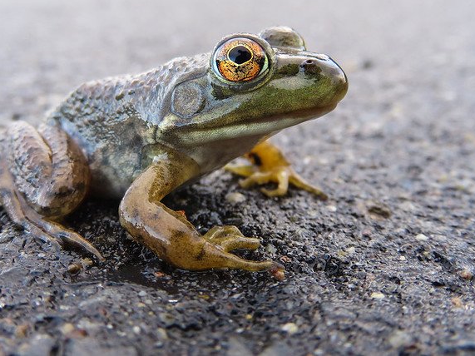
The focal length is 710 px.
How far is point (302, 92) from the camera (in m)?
0.14
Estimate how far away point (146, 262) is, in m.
0.13
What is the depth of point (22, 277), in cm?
12.7
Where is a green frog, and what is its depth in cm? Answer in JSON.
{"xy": [170, 144], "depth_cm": 14.8}
